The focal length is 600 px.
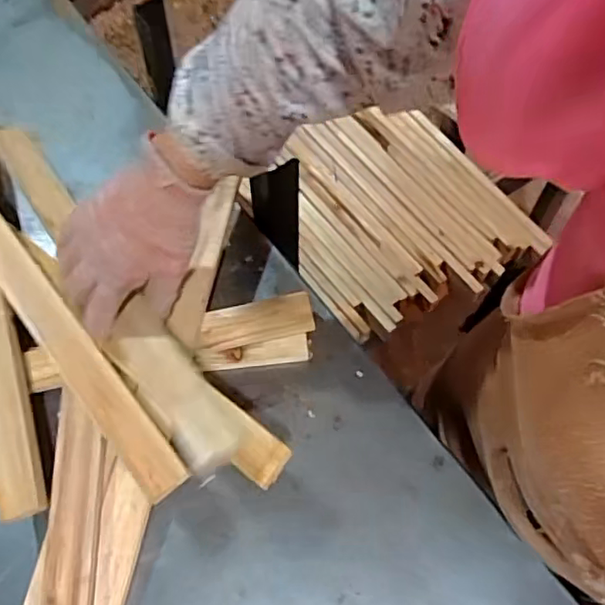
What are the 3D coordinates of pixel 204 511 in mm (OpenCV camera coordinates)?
(-94, 201, 557)

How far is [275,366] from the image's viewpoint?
630 mm

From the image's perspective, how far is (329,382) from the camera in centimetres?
62.0

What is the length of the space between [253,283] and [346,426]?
19.5 centimetres

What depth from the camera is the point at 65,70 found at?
2.734 ft

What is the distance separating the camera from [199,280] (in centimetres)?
61.6

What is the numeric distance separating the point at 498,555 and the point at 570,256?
39.4cm

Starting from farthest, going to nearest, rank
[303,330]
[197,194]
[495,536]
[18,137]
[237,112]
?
[18,137] → [303,330] → [495,536] → [197,194] → [237,112]

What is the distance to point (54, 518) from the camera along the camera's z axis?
1.680ft

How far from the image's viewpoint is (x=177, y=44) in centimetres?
203.5

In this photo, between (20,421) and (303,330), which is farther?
(303,330)

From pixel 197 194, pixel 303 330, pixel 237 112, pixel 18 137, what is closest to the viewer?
pixel 237 112

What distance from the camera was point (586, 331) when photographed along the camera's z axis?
0.777ft

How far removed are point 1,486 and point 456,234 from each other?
74.0 cm

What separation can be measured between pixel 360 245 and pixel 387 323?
0.138 metres

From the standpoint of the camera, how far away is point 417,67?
0.987 feet

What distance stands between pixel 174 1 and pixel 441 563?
6.927 ft

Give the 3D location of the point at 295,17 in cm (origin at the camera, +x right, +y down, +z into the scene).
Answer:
(-0.5, -16.4, 37.4)

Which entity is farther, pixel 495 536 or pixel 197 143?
pixel 495 536

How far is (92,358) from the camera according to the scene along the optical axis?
545 mm

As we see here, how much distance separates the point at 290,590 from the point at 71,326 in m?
0.318

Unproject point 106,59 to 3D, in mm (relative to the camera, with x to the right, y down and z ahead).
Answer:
(-260, -316, 837)
